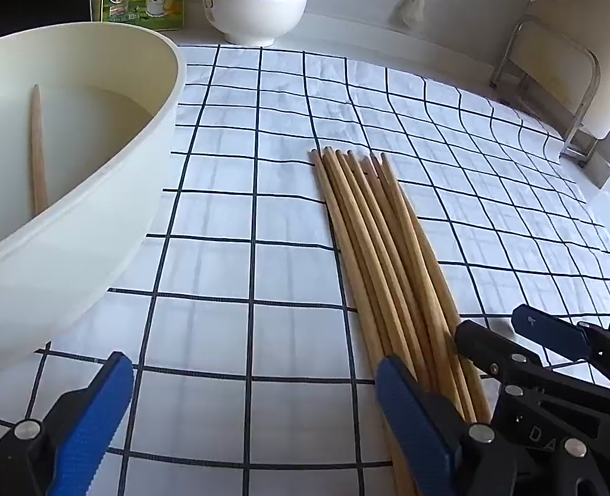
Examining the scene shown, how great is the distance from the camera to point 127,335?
0.146 m

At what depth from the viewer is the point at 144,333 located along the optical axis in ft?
0.491

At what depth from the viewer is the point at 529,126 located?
15.45 inches

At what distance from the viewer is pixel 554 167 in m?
0.393

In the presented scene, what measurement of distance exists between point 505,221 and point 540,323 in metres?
0.122

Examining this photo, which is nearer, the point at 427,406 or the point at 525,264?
the point at 427,406

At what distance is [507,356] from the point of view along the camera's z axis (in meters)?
0.138

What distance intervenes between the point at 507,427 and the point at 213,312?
136 mm

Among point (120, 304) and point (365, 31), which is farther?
point (365, 31)

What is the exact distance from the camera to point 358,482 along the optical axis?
12.7 cm

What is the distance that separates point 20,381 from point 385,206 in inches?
9.09

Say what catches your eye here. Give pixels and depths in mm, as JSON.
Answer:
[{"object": "checked cloth", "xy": [209, 278], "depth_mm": 177}, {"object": "big white basin", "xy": [30, 278], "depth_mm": 90}]

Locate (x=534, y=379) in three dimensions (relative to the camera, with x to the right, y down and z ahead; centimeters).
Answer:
(9.2, 5.0, 11.6)

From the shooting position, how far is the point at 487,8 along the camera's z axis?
464 millimetres

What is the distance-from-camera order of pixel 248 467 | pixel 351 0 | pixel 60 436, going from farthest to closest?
1. pixel 351 0
2. pixel 248 467
3. pixel 60 436

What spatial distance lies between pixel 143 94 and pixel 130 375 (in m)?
0.204

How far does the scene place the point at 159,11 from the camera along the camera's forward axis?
412 millimetres

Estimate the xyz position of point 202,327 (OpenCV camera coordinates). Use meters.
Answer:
(-0.046, 0.036, 0.158)
